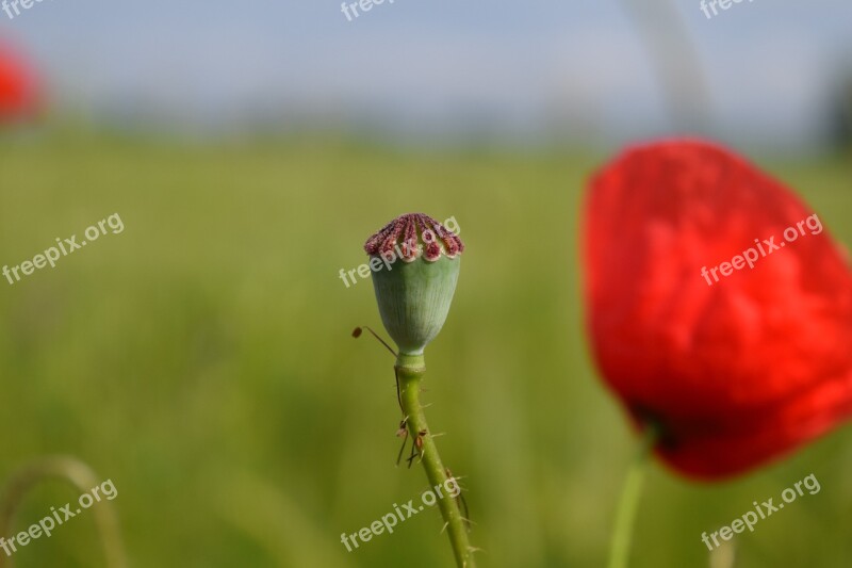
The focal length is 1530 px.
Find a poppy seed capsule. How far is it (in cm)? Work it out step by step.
Position in the image: (414, 278)
Edge pixels: (412, 354), (416, 213)
Span in the image = √((416 - 412)² + (354 - 213)²) = 141 px
Physical span ≈ 1.7 cm
Depth = focal length × physical span / span in the image = 1530 × 1.7 / 141 = 18.4 cm
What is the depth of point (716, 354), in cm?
27.0
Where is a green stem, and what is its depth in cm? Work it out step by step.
Position in the image: (430, 456)
Edge pixels: (400, 354), (467, 567)
Span in the image = √((467 - 400)² + (567 - 354)²) = 223 px
Physical span ≈ 2.6 cm
Depth = focal length × physical span / span in the image = 1530 × 2.6 / 223 = 17.8 cm
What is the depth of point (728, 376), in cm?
27.0
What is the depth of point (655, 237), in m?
0.278
